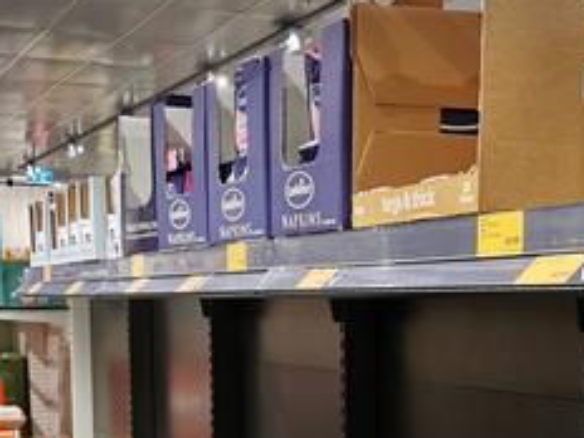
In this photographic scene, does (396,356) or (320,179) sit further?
(396,356)

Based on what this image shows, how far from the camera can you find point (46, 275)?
12.4 feet

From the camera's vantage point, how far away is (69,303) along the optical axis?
4.76 metres

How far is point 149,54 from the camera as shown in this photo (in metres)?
9.80

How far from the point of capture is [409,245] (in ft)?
4.88

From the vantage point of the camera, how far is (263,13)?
27.6 feet

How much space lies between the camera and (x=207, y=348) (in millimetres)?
3248

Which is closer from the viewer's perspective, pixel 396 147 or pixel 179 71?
pixel 396 147

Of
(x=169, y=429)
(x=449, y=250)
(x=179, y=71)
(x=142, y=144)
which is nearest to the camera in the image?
(x=449, y=250)

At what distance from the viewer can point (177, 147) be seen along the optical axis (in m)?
2.69

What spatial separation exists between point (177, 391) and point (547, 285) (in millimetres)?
2686

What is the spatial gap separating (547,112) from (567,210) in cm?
28

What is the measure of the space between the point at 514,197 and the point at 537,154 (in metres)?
0.07

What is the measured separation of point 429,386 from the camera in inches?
86.7

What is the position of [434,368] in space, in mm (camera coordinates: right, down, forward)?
(302, 317, 2190)

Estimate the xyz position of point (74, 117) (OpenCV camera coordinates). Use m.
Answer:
(-2.63, -1.23, 13.21)

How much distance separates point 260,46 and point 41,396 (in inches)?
177

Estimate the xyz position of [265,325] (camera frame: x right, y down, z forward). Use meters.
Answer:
(-0.07, 0.30, 2.97)

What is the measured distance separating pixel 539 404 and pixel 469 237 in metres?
0.63

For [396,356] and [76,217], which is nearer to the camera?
[396,356]

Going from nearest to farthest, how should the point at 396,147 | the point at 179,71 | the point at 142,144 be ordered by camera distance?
the point at 396,147 < the point at 142,144 < the point at 179,71

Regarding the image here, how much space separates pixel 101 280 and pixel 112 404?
4.57 ft

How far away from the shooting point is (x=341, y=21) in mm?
1780
